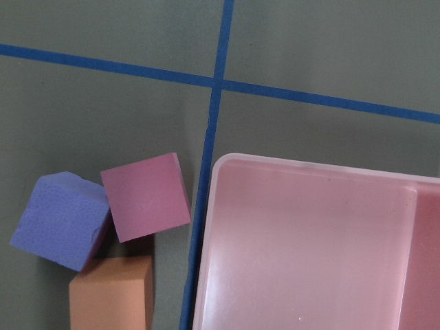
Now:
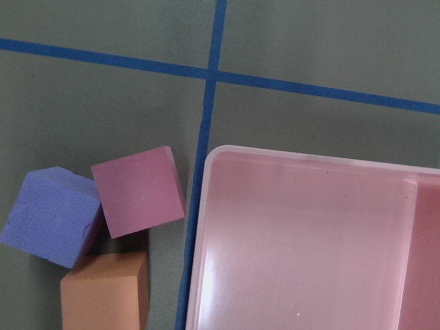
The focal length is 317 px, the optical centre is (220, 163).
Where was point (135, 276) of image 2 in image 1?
[141, 280]
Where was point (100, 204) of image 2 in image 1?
[109, 209]
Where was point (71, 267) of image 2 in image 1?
[80, 269]
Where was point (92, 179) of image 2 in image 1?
[101, 184]
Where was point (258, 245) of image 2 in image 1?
[261, 249]
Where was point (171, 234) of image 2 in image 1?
[176, 238]
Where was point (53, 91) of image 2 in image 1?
[63, 98]
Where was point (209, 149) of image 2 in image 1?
[215, 156]
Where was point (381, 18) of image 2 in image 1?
[382, 29]
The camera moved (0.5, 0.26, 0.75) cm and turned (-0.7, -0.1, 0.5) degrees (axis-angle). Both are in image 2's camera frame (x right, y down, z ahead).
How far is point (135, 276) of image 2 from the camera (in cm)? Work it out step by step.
Match in image 1: (141, 280)
Lens distortion: small
With the camera's turn undone = (141, 280) rotated by (0.7, 0.1, -0.5) degrees = (143, 276)
Shift in x = 143 - 135 = 8 px, too small to triangulate
Estimated depth ≈ 25.6 cm
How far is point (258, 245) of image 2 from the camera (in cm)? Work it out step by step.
Match in image 1: (261, 249)
Lens distortion: small
With the camera's turn undone = (261, 249) rotated by (0.7, 0.1, -0.5) degrees = (262, 245)
Shift in x = 262 - 258 = 4 px, too small to triangulate
Estimated depth ≈ 32.0 cm
